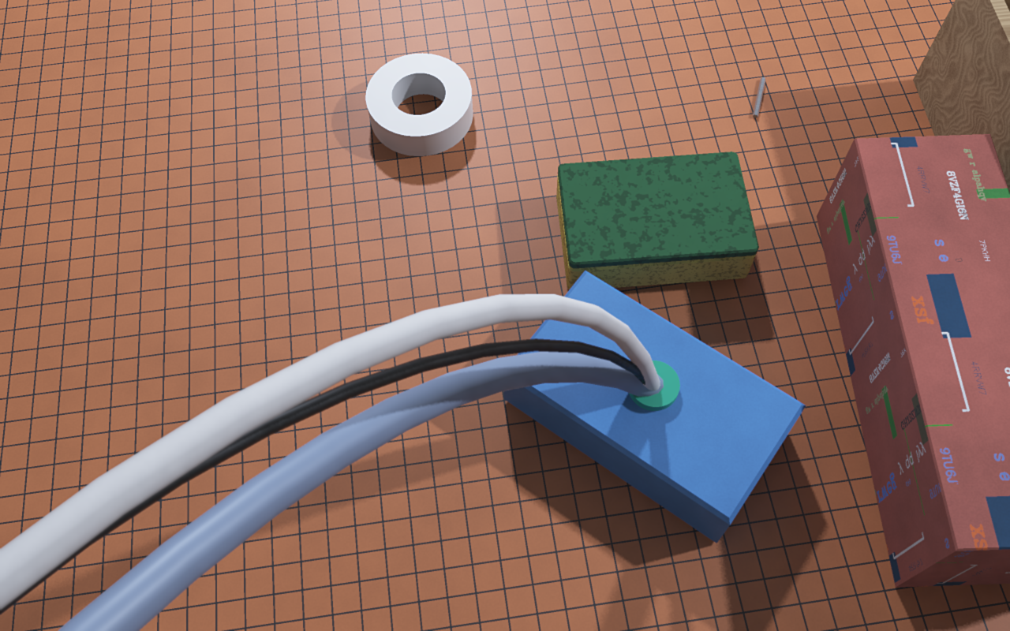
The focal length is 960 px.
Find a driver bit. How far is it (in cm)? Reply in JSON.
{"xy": [759, 97], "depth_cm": 57.7}
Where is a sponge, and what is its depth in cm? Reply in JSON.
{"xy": [656, 220], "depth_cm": 50.5}
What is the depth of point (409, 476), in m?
0.475
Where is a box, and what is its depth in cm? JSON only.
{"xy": [929, 345], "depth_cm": 42.4}
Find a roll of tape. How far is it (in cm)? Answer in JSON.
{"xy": [413, 82], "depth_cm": 57.6}
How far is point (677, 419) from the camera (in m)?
0.447
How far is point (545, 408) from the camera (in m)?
0.462
